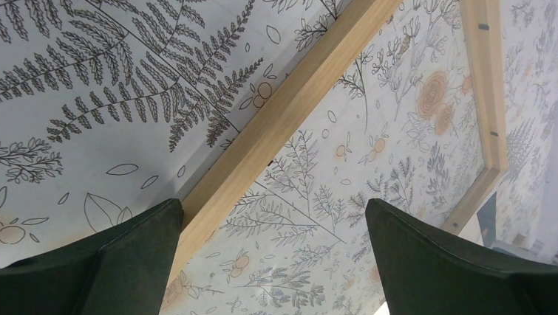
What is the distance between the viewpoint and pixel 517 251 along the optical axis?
734 millimetres

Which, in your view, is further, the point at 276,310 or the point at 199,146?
the point at 276,310

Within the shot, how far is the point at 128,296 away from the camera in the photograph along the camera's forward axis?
3.76 inches

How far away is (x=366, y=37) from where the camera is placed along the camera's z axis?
16.7 centimetres

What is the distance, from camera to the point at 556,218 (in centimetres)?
72.9

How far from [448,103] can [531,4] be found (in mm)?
132

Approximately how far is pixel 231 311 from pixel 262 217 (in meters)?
0.07

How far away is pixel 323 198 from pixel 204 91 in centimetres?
11.9

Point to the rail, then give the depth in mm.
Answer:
[290,107], 160 mm

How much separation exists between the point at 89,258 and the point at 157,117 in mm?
72

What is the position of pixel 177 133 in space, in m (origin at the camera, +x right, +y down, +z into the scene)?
(-0.046, -0.011, 0.143)

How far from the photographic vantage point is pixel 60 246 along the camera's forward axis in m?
0.13

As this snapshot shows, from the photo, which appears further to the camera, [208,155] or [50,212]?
[208,155]

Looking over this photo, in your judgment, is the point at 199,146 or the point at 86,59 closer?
the point at 86,59

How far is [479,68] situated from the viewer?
0.27 meters

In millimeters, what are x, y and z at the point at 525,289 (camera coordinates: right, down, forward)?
(43, 23, 54)

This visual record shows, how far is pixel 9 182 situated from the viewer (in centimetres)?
11.4

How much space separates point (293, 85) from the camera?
0.532 feet
